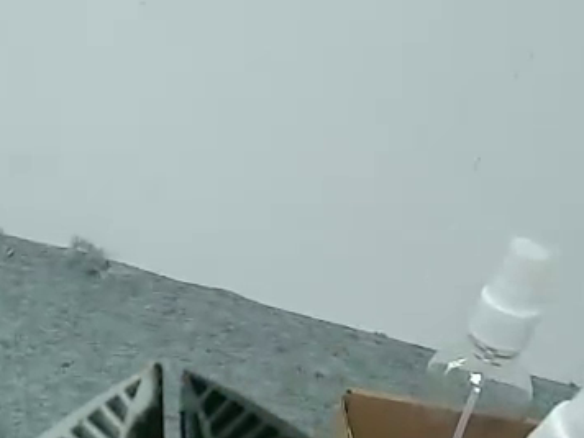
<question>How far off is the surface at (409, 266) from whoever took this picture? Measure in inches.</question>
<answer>About 22.5 inches.</answer>
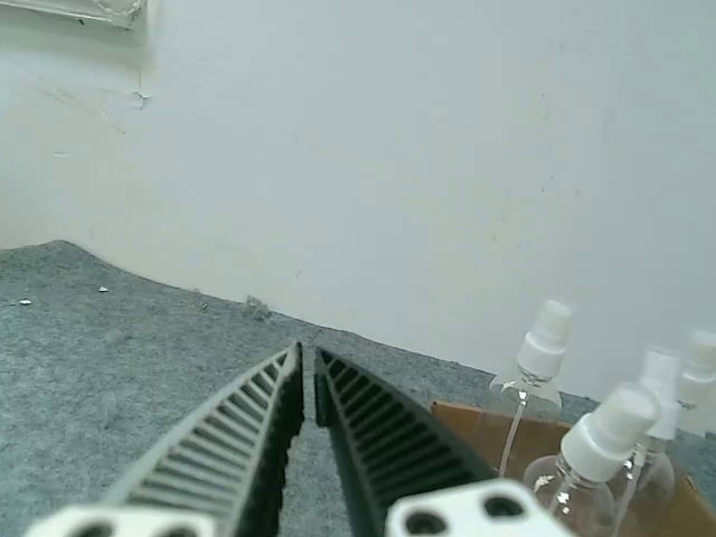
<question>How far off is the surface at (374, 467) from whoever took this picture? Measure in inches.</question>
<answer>About 3.5 inches.</answer>
